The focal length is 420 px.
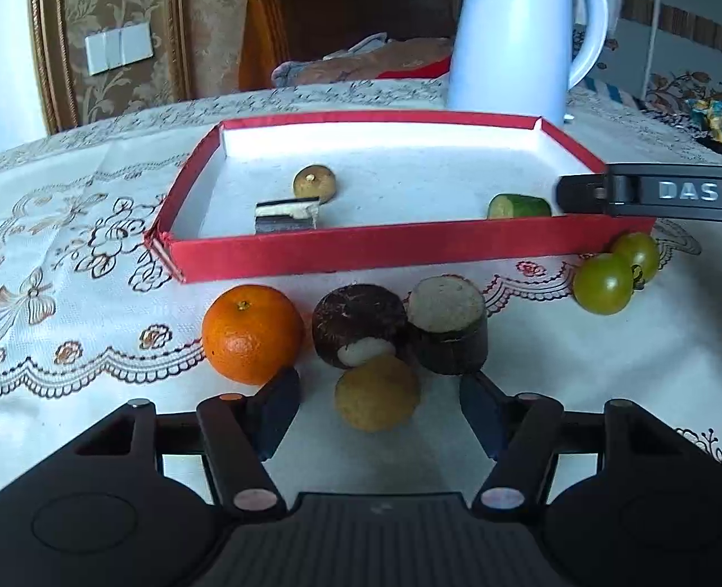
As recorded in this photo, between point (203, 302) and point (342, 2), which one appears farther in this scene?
point (342, 2)

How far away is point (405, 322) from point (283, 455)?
70mm

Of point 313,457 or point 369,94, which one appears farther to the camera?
point 369,94

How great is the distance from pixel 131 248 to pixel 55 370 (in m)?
0.11

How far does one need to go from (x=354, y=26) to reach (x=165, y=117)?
1171 millimetres

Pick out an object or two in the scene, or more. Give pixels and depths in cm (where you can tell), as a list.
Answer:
- lace tablecloth (46, 260)
- yellow-brown round fruit (378, 393): 14.8 cm
- red tray (361, 249): 21.8 cm
- white electric kettle (519, 30): 36.5 cm
- brown longan (315, 181): 27.3 cm

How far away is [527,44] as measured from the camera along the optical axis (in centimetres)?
37.2

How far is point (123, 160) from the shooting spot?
0.37 m

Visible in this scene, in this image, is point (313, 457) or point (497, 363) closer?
point (313, 457)

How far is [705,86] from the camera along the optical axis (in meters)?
2.19

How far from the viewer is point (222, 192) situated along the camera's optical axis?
0.995ft

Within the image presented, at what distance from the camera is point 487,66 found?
39.9cm

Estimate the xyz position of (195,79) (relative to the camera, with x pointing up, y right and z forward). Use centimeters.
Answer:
(58.8, -46.8, 99.8)

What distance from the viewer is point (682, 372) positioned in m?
0.17

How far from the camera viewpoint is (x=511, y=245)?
23.3cm

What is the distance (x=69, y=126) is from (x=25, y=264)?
2.201ft

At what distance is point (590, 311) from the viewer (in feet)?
0.68

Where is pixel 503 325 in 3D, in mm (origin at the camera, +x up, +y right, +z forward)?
(-16, 71, 201)
